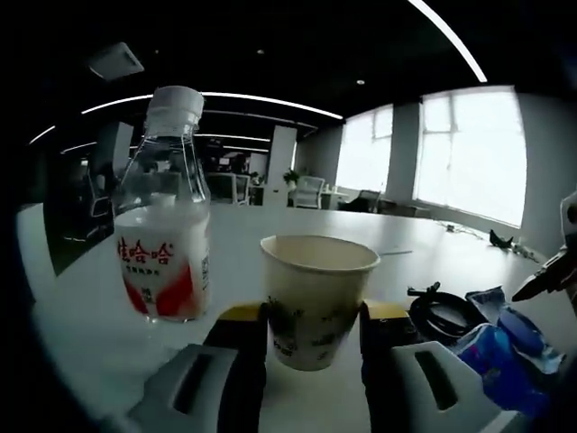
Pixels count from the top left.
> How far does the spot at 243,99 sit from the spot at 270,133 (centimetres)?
174.2 centimetres
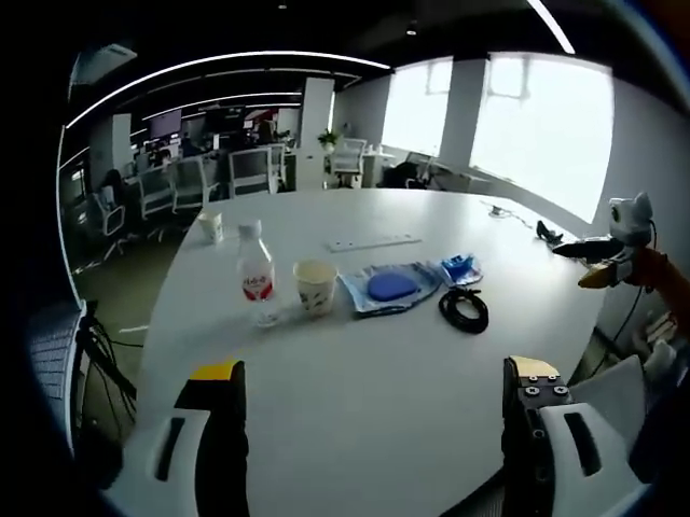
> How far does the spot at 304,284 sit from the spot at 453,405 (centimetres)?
28.1 centimetres
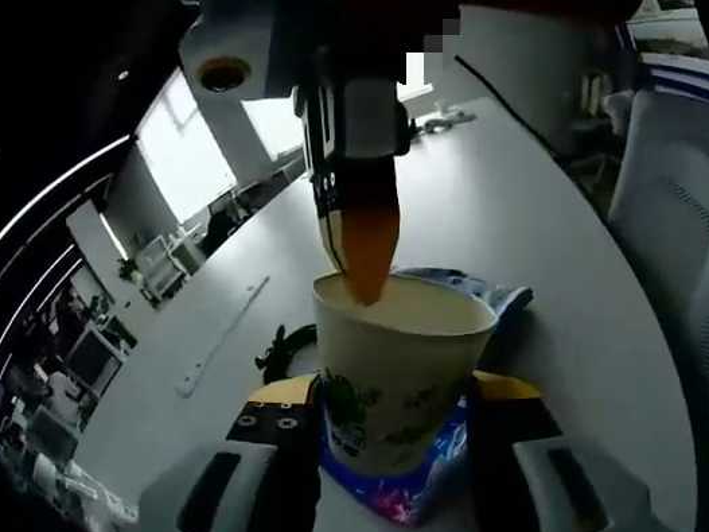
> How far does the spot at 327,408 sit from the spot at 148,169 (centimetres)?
487.0 centimetres
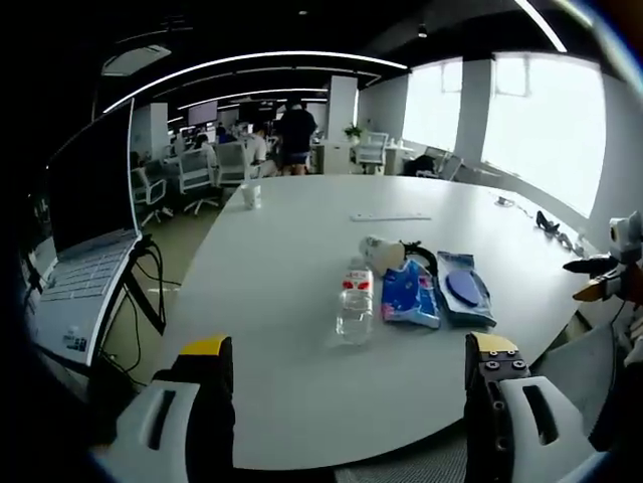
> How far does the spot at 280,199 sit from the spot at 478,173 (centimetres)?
238.2 centimetres
